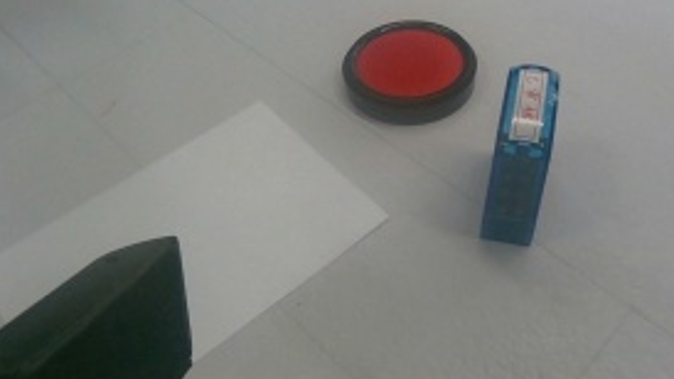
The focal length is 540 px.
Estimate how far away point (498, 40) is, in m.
0.301
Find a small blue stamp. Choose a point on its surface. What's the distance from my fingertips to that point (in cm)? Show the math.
Where the fingertips would meet: pixel (442, 264), depth ≈ 11.2 cm
Small blue stamp: pixel (520, 153), depth ≈ 18.3 cm
Forward = object depth - fingertip depth = 18.3 - 11.2 = 7.1 cm
Right of the fingertips ≈ 3.3 cm
Down from the fingertips ≈ -3.3 cm
Distance = √(forward² + right² + down²) = √(7.1² + 3.3² + (-3.3)²) = 8.5 cm
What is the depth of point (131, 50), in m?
0.314
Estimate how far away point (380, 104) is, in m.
0.259
